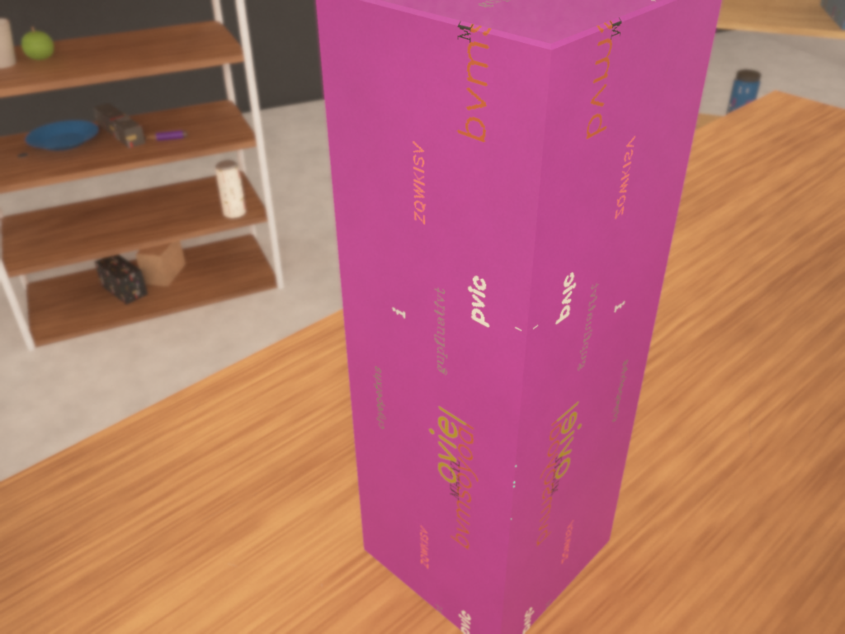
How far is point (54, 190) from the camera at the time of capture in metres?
2.501

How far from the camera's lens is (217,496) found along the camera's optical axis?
1.059 feet

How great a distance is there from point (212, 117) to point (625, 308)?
1848 mm

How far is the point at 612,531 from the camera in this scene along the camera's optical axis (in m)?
0.306

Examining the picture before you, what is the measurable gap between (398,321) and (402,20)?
81mm

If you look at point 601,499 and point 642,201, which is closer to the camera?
point 642,201

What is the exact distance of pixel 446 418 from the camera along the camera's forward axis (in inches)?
8.63

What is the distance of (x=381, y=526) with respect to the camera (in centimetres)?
28.0

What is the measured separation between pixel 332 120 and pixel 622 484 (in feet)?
0.676

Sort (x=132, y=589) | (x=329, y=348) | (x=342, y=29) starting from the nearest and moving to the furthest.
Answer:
(x=342, y=29) < (x=132, y=589) < (x=329, y=348)

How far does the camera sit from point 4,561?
11.73 inches

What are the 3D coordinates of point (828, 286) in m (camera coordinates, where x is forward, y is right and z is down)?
(0.441, 0.230, -0.017)

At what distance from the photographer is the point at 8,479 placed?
0.331 metres

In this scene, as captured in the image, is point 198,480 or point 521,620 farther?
point 198,480

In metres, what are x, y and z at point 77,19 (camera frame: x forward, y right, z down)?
(2.597, -1.152, -0.992)

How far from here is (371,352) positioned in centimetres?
23.2

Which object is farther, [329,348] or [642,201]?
[329,348]

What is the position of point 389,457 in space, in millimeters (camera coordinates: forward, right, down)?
(253, -11, 46)

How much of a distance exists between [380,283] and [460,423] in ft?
0.146

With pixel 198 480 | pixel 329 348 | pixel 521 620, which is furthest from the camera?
pixel 329 348

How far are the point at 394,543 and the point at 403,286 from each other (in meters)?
0.116

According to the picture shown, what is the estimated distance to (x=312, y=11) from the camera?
2.904m

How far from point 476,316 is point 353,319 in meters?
0.053
